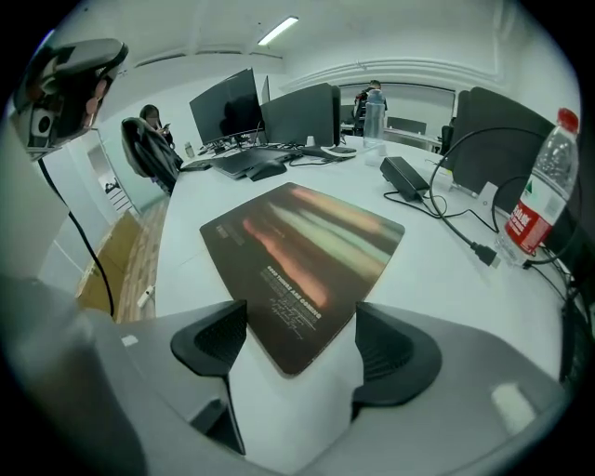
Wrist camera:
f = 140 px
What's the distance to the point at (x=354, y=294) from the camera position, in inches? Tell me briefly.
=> 4.3 inches, roughly.
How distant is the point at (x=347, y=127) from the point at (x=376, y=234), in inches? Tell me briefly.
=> Close to 137.8 inches.
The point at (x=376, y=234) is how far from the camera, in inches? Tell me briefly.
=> It's roughly 6.1 inches from the lens.
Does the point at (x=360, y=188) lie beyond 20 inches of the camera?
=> No.
